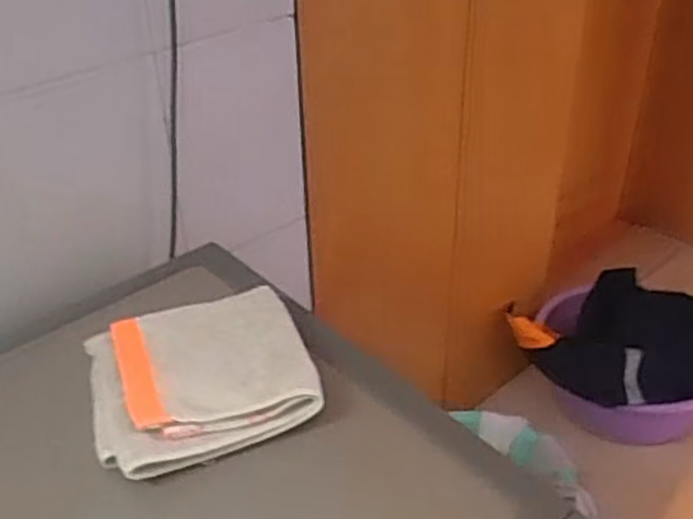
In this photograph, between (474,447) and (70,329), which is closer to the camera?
(474,447)

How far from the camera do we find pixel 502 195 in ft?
7.50

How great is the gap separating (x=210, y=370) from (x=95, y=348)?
11.6cm

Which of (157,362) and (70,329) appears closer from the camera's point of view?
(157,362)

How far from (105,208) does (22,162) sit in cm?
11.1

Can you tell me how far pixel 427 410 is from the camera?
70.5 centimetres

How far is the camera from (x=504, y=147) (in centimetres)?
218.6

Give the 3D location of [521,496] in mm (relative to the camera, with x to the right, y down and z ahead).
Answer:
(139, 189, 622)

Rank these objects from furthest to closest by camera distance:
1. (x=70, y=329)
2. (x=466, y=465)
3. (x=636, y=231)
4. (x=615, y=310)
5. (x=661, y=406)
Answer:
1. (x=636, y=231)
2. (x=615, y=310)
3. (x=661, y=406)
4. (x=70, y=329)
5. (x=466, y=465)

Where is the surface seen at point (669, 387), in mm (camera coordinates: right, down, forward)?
(665, 265, 1603)

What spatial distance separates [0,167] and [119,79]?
0.530ft

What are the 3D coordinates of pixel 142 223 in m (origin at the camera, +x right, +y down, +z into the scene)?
(-0.254, -0.045, 0.982)

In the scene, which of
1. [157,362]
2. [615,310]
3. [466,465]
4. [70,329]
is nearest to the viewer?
[466,465]

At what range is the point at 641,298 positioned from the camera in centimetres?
171.0

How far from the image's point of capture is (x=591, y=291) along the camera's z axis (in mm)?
1744

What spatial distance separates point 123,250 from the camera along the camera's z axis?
97.8 centimetres

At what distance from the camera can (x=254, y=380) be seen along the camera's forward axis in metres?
0.69

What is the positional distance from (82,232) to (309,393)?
41.8 centimetres

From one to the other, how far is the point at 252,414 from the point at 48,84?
436 mm

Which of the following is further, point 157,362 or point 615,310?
point 615,310

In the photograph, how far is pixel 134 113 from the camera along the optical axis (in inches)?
35.88

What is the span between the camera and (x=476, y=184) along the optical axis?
223.8 cm
